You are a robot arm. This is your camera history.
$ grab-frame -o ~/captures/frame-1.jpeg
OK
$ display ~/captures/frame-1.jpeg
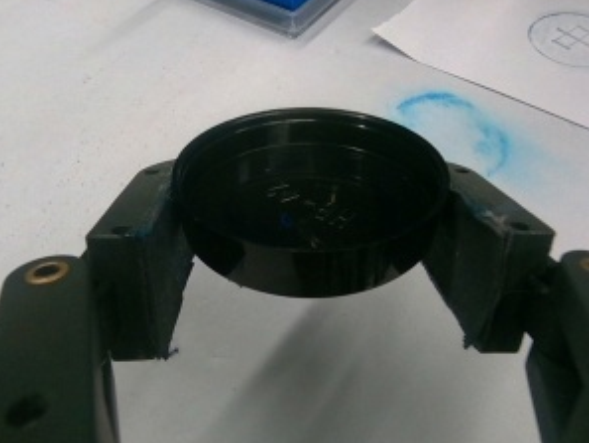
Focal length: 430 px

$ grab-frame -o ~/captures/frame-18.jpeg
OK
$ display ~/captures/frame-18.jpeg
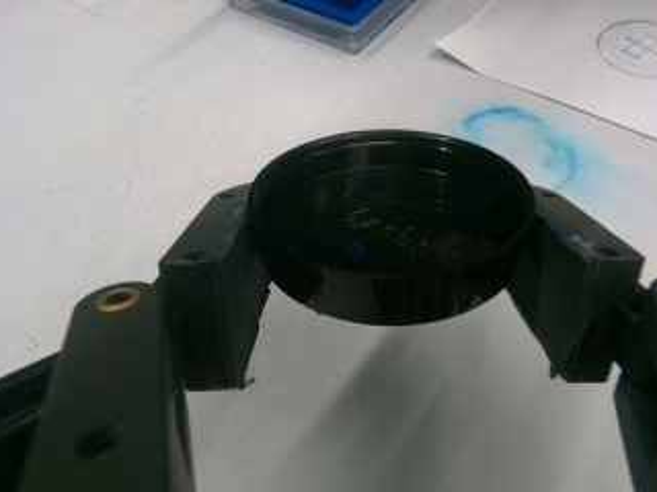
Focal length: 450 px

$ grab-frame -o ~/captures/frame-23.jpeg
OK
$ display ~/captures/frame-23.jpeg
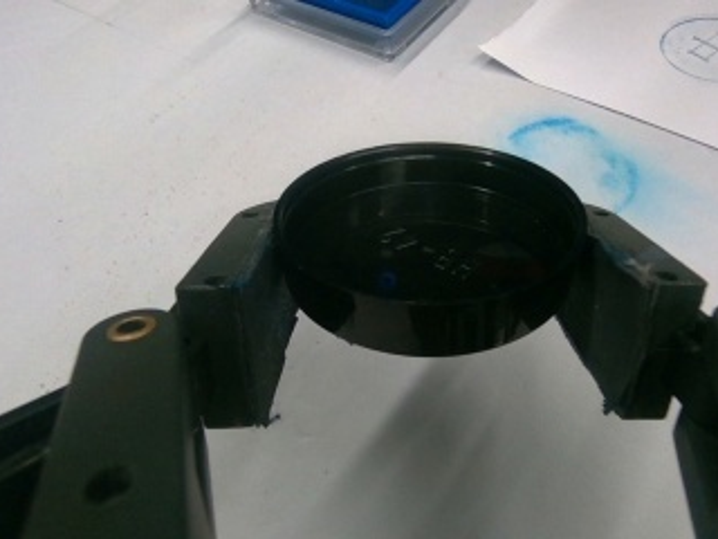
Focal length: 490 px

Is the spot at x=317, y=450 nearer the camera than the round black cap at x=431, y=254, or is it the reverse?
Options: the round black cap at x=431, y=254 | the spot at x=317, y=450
the round black cap at x=431, y=254
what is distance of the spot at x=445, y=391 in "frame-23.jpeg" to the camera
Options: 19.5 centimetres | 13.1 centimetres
13.1 centimetres
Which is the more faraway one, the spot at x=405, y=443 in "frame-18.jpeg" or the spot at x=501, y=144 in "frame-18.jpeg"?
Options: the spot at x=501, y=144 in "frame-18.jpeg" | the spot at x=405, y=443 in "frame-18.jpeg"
the spot at x=501, y=144 in "frame-18.jpeg"
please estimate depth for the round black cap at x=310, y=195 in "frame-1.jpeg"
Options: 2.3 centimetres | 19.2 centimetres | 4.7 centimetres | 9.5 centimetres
9.5 centimetres
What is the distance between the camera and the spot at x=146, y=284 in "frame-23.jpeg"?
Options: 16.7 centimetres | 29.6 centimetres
16.7 centimetres
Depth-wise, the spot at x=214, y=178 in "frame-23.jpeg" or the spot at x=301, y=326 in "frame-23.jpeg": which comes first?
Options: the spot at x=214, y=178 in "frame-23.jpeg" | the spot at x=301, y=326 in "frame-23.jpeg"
the spot at x=301, y=326 in "frame-23.jpeg"
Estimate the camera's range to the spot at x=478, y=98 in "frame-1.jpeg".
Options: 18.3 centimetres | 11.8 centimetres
18.3 centimetres
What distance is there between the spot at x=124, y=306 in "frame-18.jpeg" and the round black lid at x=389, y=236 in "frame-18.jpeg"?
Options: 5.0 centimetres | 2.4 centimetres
5.0 centimetres
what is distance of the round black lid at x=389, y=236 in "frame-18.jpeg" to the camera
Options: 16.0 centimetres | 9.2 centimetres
9.2 centimetres
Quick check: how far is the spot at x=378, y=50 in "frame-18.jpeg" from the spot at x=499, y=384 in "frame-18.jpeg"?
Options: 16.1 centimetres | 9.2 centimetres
16.1 centimetres
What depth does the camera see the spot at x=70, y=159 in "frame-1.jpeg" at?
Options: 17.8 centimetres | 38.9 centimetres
17.8 centimetres
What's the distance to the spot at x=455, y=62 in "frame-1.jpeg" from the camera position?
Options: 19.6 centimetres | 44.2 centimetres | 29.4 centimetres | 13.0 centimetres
19.6 centimetres
